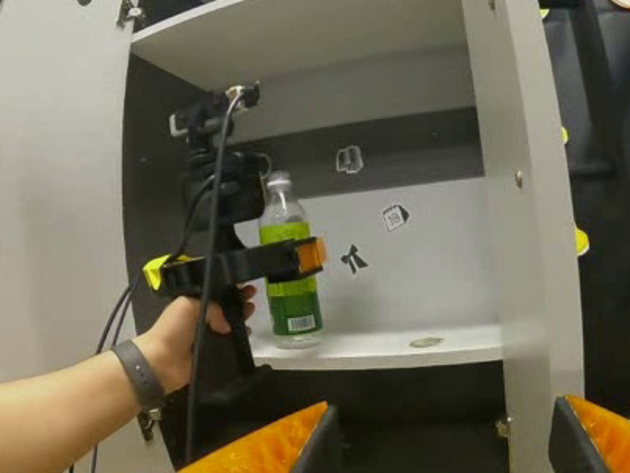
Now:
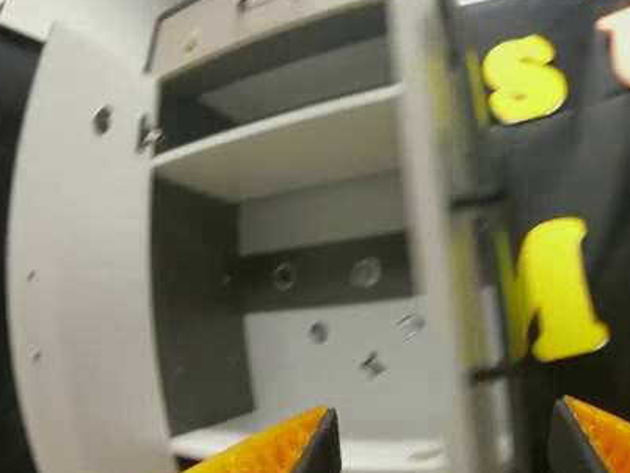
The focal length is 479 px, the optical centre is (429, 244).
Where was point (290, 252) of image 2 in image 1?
[267, 140]
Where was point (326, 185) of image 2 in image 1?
[311, 71]
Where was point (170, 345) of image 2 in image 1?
[136, 239]
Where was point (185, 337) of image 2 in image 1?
[152, 231]
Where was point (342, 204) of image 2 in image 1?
[323, 89]
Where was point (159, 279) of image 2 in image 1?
[128, 165]
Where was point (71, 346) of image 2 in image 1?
[32, 237]
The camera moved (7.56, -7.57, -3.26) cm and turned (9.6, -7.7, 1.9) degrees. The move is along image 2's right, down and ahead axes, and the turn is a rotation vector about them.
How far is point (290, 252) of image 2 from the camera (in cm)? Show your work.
Match in image 1: (267, 140)
Lens distortion: too large to triangulate
Depth by eye ≈ 81.5 cm
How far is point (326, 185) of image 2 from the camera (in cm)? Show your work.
Match in image 1: (311, 71)
Lens distortion: too large to triangulate
Depth by eye ≈ 80.9 cm
